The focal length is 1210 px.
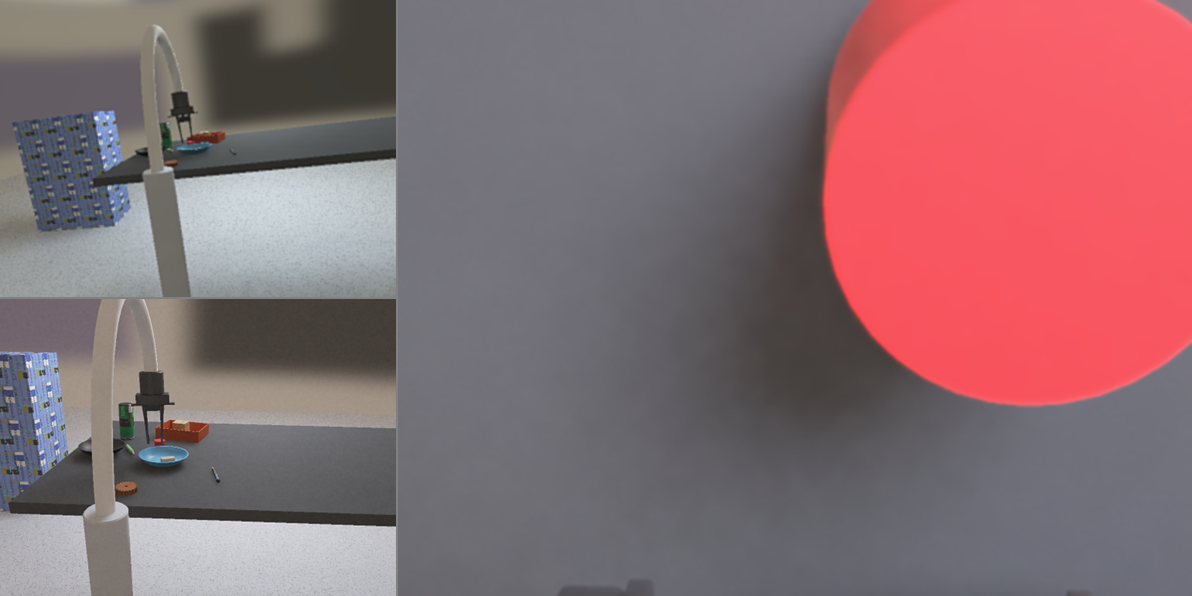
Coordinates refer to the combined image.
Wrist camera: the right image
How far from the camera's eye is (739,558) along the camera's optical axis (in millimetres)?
150

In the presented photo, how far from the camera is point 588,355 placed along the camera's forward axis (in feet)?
0.46

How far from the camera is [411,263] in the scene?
5.43 inches

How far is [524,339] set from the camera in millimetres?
141

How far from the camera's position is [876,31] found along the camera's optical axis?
0.11 meters

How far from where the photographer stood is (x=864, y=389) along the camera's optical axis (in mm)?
142

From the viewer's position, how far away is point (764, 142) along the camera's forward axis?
0.13 m

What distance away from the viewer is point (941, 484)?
0.15m

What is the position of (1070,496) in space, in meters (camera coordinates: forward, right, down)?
(0.146, 0.034, 0.024)
